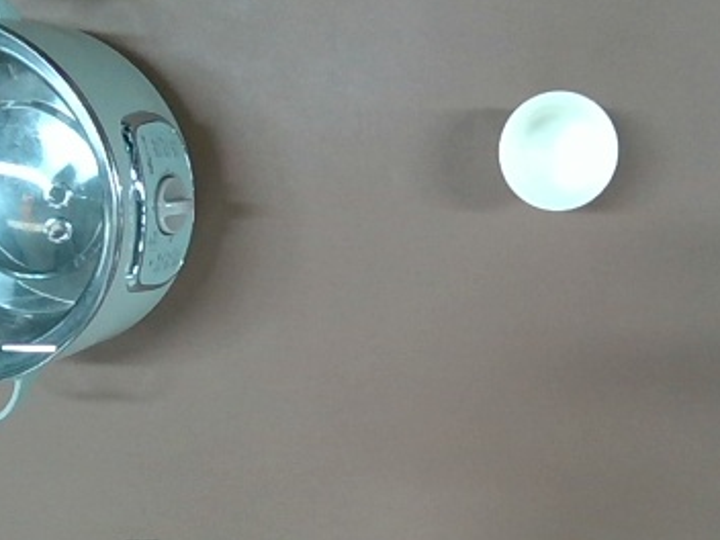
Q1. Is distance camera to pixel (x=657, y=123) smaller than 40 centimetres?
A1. No.

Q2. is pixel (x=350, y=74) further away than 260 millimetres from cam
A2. Yes.

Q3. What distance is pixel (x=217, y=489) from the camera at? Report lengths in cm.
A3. 68.2

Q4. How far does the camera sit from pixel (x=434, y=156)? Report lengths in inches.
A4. 23.8

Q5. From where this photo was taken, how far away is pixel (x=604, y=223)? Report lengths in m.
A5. 0.587

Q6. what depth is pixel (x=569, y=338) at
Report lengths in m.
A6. 0.605

